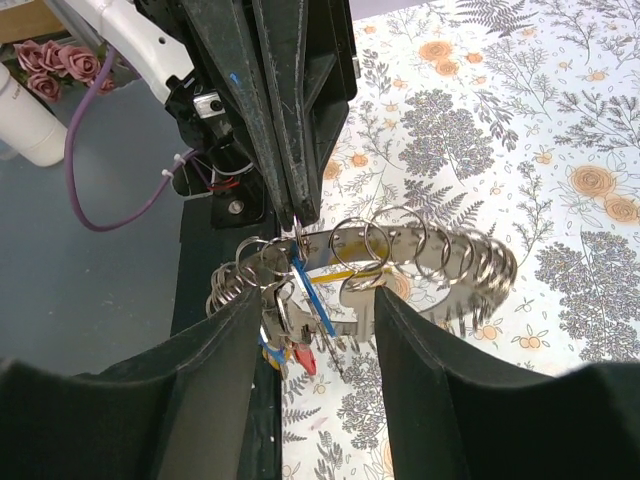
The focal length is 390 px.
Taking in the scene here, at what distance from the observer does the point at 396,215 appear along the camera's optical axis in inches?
17.09

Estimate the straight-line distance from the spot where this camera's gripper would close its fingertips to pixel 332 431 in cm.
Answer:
24.2

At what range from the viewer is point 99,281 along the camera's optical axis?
1.595ft

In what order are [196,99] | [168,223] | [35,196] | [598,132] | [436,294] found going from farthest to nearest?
[35,196], [168,223], [598,132], [436,294], [196,99]

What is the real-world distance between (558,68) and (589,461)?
57.5 centimetres

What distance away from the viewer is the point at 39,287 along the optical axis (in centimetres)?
50.6

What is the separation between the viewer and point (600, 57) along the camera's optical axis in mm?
476

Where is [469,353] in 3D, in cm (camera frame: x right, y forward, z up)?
(3.2, 8.4, -2.3)

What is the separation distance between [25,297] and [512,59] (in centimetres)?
70.5

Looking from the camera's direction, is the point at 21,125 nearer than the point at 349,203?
No

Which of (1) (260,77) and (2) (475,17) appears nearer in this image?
(1) (260,77)

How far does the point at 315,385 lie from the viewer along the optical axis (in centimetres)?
36.5

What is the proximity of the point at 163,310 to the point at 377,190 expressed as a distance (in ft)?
0.918

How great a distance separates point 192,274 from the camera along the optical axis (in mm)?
457

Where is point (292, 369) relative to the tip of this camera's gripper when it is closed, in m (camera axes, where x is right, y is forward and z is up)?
(-0.025, 0.228, -0.101)

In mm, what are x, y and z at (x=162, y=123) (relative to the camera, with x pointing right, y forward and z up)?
(-246, 610, 189)

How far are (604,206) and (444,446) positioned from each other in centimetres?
41.9

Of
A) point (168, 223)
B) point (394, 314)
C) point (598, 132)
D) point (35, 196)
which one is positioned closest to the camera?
point (394, 314)

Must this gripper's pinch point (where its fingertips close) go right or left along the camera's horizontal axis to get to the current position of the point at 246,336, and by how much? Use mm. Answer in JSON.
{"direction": "left", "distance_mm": 21}

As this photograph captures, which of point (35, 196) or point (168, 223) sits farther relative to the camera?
point (35, 196)

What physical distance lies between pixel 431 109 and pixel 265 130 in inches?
16.75

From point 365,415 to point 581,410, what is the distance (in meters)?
0.336

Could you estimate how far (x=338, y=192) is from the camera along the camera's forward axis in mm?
466

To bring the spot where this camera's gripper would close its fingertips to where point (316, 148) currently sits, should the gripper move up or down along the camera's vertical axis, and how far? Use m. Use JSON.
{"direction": "up", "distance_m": 0.057}

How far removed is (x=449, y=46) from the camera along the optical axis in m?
0.546

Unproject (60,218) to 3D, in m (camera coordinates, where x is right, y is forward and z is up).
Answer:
(-0.374, 0.560, 0.037)

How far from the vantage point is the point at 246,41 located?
0.126 m
